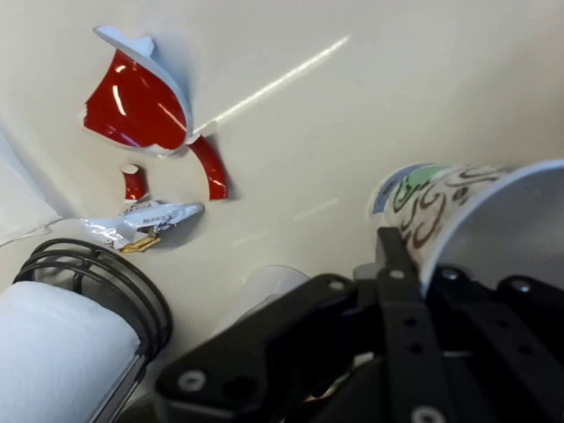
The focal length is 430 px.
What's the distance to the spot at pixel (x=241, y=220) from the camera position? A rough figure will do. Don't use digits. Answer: three hundred sixty-eight millimetres
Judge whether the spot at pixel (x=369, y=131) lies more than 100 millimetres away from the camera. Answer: yes
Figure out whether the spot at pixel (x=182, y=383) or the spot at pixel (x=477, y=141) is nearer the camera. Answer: the spot at pixel (x=182, y=383)
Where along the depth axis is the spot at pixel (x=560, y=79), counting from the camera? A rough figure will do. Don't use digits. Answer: two hundred forty-four millimetres
